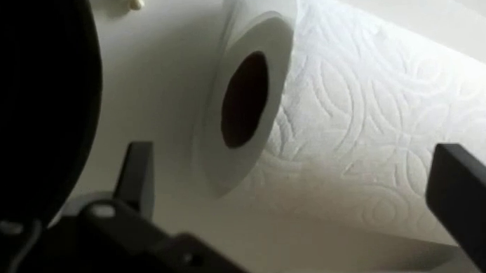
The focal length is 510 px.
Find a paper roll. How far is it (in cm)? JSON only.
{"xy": [374, 94], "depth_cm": 22.3}
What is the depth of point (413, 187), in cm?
23.4
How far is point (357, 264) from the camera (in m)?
0.350
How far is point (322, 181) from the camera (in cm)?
22.1
